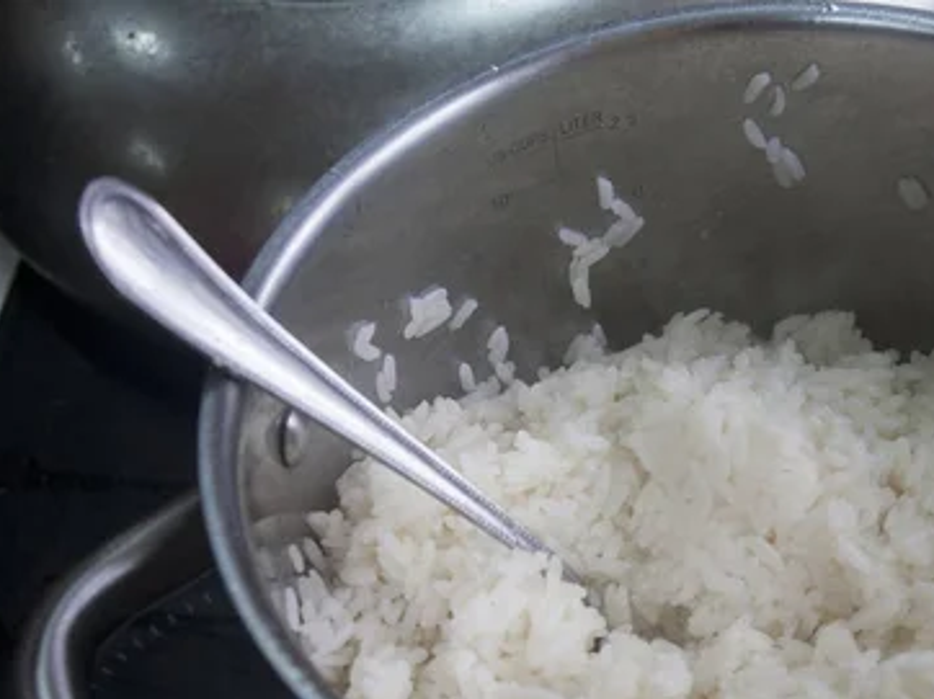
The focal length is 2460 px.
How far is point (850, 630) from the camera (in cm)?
53.5
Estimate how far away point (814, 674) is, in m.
0.520
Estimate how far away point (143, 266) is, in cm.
47.7
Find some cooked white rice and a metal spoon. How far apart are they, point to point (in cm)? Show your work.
Cooked white rice: pixel (783, 591), depth ≈ 54.3 cm
Metal spoon: pixel (261, 349), depth ≈ 48.7 cm
Offset across the image ≈ 11.8 cm
Depth offset = 54.3 - 48.7 = 5.6 cm
Total distance = √(offset across the image² + depth offset²) = √(11.8² + 5.6²) = 13.1 cm
